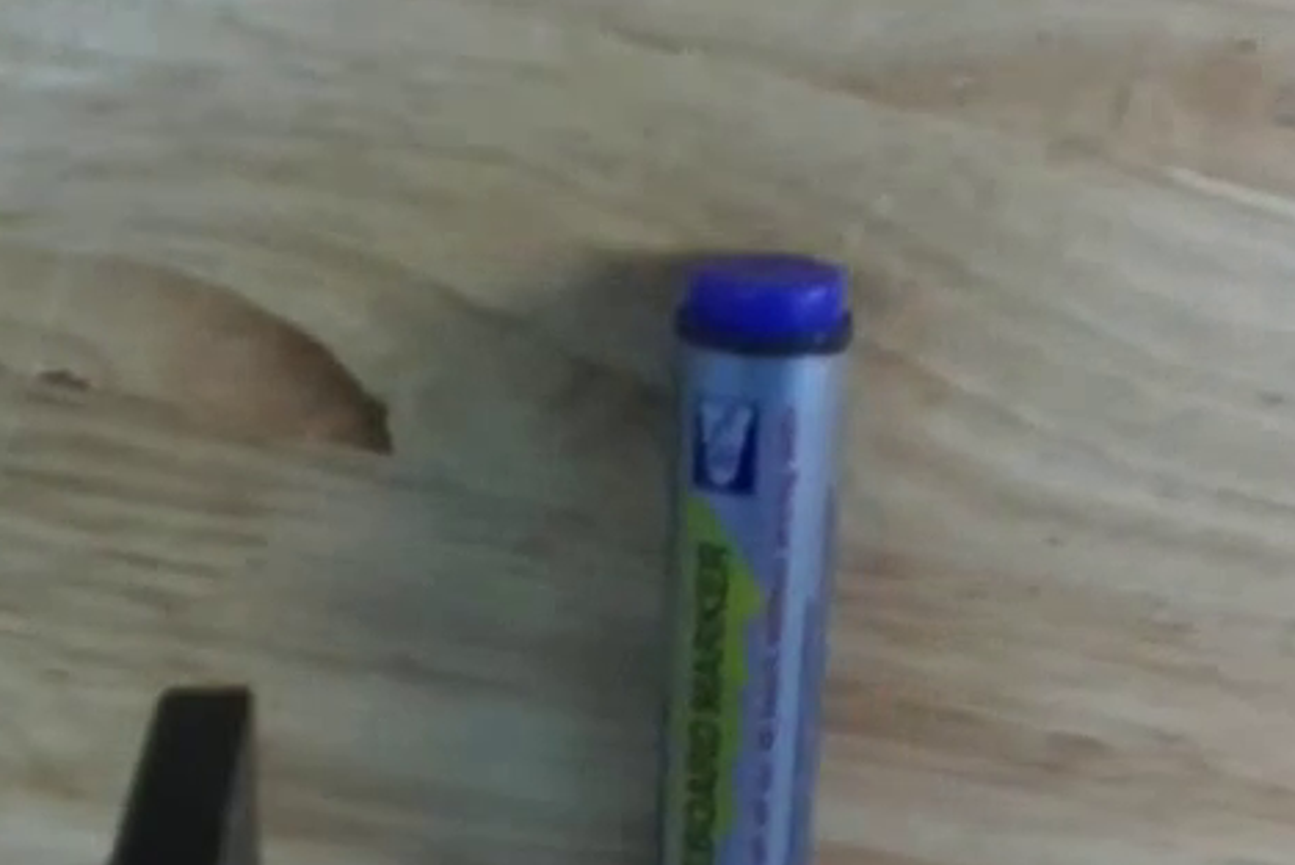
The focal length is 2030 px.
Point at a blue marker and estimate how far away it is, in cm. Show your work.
Location: (760, 302)
Opposite edges: (667, 740), (816, 746)
Size in the image = sqrt((816 - 667)^2 + (746 - 740)^2) = 149 px
True size: about 1.7 cm
Depth = focal length * true size / size in the image = 2030 * 1.7 / 149 = 23.2 cm
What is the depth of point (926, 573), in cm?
23.8
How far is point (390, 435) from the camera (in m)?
0.233
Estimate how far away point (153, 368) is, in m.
0.231
